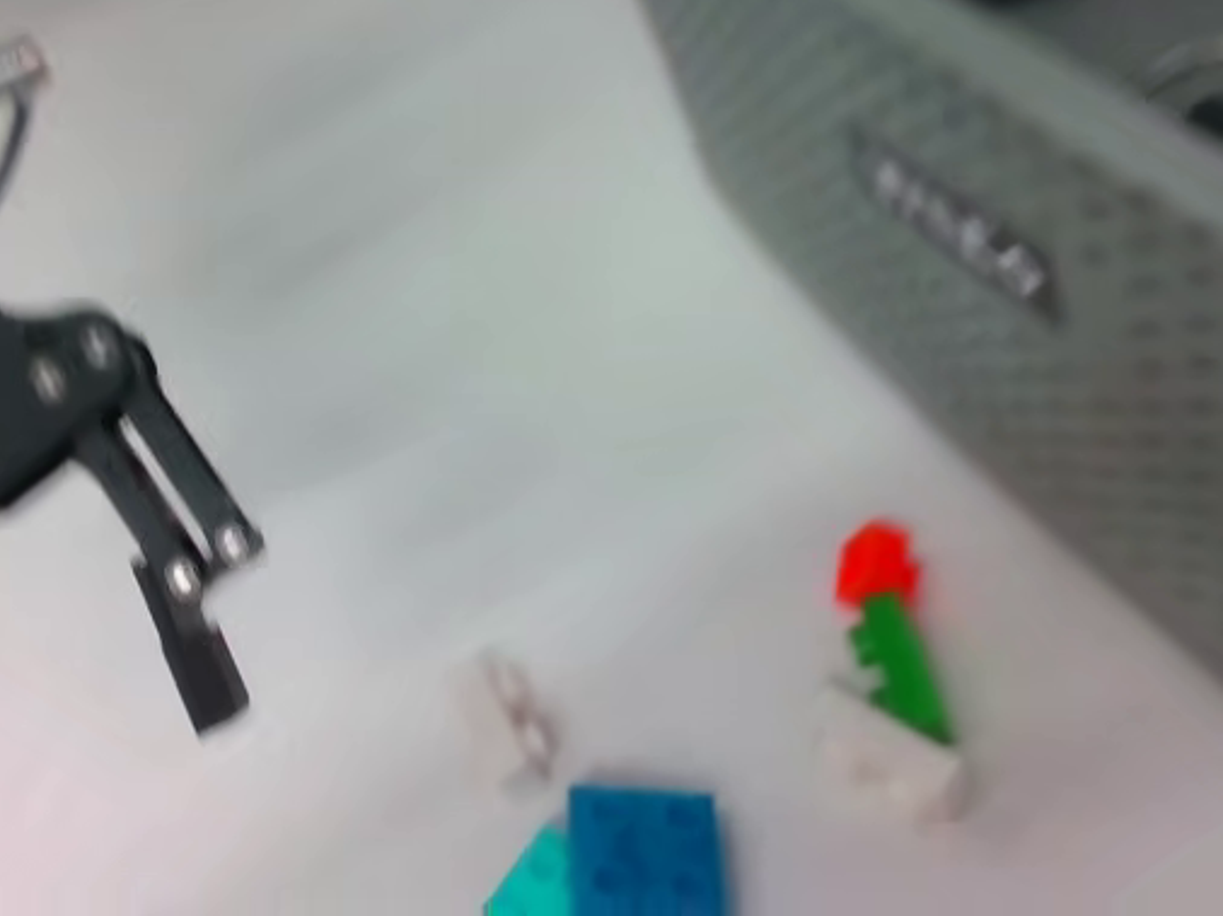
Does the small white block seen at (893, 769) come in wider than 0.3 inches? yep
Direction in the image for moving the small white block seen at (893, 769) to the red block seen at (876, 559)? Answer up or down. up
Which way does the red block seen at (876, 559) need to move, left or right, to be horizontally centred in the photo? left
